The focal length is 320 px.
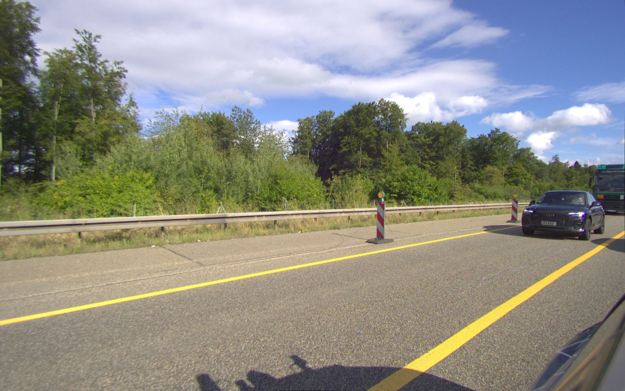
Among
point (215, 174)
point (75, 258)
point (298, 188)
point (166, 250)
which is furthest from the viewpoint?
point (215, 174)

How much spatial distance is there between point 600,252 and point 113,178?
70.7 feet

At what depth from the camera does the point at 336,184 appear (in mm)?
33746

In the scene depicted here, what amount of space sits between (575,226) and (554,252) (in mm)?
3529

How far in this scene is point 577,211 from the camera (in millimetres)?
10645

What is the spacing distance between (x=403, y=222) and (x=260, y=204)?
33.4 ft

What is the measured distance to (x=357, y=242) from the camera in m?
9.32

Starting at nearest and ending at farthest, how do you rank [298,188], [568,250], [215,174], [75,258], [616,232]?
[75,258]
[568,250]
[616,232]
[298,188]
[215,174]

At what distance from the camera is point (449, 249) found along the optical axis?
329 inches

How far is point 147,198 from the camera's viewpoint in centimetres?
1683

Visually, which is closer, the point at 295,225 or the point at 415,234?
the point at 415,234

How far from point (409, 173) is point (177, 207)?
848 inches

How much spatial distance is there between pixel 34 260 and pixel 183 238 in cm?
338

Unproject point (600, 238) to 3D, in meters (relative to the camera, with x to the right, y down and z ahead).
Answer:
(9.80, 1.50, 10.85)

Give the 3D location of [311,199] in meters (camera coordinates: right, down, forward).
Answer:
(0.19, 0.52, 22.09)

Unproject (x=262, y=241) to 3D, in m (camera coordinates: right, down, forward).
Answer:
(-1.33, 1.39, 9.37)

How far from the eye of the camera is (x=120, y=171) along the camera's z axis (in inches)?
815

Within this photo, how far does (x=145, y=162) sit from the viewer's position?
22598 mm

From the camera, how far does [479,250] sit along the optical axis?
27.3 feet

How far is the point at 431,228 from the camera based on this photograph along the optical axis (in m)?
12.9

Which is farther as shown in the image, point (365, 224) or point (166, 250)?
point (365, 224)

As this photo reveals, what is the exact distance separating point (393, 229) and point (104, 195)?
14255 mm

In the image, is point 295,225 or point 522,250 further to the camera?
point 295,225
